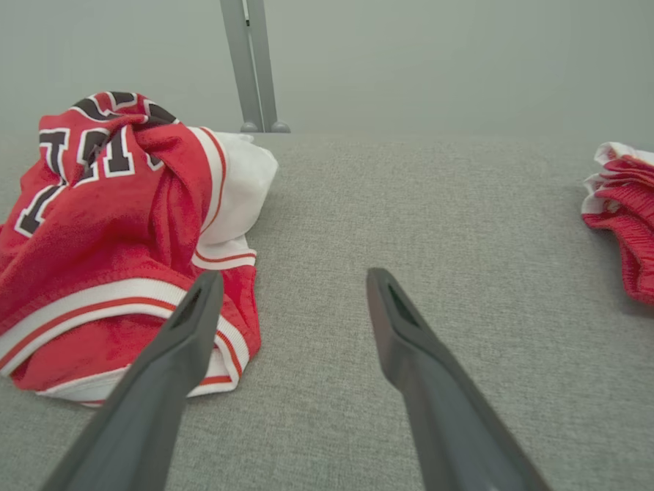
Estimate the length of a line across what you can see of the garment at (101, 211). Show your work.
Physical size ≈ 17.2 cm
Edges: (84, 402), (113, 92)
Size in the image = √((113 - 84)² + (402 - 92)²) = 311 px
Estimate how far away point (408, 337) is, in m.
0.082
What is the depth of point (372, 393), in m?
0.180
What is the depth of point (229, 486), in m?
0.161
